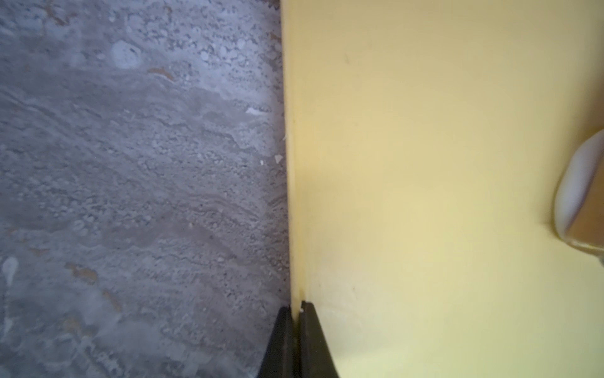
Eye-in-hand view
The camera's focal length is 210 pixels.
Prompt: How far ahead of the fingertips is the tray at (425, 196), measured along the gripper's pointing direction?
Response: The tray at (425, 196) is 2.4 cm ahead.

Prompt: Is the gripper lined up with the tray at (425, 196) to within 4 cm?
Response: No.

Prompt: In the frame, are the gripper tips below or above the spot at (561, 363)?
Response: In the frame, the gripper tips are above the spot at (561, 363).

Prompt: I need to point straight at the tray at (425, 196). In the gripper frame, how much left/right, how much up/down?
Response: It's 5.9 cm to the right and 4.3 cm up.

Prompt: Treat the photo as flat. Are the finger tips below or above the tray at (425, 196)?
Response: In the photo, the finger tips are below the tray at (425, 196).

